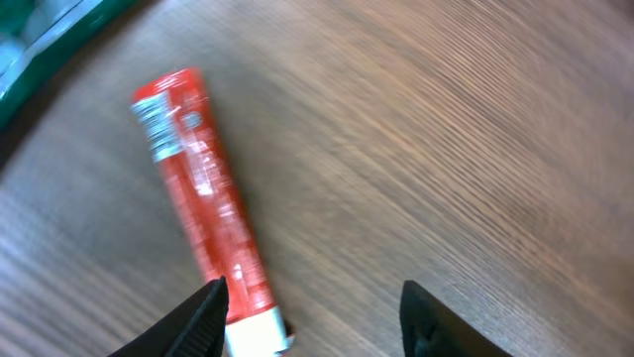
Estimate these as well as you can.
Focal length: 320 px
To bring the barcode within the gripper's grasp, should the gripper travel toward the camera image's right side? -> No
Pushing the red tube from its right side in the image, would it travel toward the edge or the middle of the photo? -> The edge
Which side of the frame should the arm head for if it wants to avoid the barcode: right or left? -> Right
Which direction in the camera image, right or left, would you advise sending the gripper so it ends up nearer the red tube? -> Left
